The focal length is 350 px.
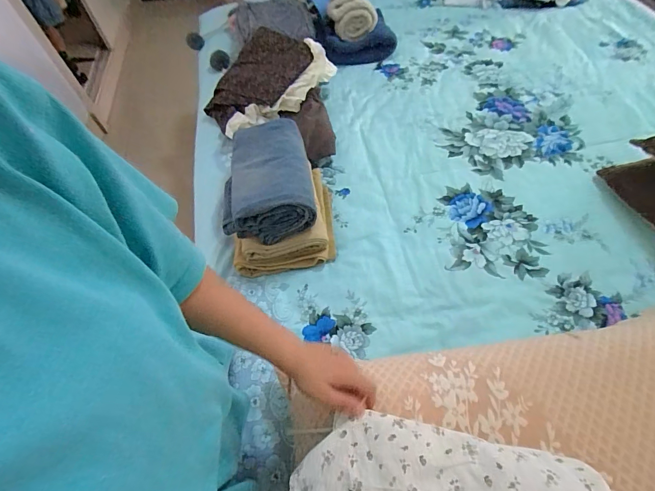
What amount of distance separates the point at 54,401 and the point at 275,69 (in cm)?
106.1

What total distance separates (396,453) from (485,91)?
1142 millimetres

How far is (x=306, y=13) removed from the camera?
1242 millimetres

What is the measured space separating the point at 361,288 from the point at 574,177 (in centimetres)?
65.8

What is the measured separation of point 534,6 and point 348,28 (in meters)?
0.78

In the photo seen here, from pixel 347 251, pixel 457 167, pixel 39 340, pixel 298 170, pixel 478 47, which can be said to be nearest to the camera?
pixel 39 340

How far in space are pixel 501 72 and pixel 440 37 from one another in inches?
11.47

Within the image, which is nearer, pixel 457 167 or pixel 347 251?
pixel 347 251

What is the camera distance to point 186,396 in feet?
0.99

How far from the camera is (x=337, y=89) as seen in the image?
46.11 inches

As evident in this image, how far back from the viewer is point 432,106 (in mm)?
1106

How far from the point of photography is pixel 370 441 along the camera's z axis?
0.41 meters

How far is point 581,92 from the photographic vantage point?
1.07 m

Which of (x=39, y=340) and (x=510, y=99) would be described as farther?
(x=510, y=99)

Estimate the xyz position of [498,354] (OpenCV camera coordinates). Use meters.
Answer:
(0.262, 0.166, 0.527)

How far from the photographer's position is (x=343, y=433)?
16.70 inches

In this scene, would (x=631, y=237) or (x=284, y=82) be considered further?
(x=284, y=82)

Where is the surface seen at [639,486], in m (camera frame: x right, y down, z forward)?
(0.368, 0.284, 0.404)

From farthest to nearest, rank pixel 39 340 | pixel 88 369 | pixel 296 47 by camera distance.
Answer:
pixel 296 47 → pixel 88 369 → pixel 39 340

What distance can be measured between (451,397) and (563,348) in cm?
19.4

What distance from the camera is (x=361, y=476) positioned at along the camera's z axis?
38.7 centimetres

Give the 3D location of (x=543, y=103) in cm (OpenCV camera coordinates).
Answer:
(68.8, -45.1, 106.5)

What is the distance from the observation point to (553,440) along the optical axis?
0.44 m
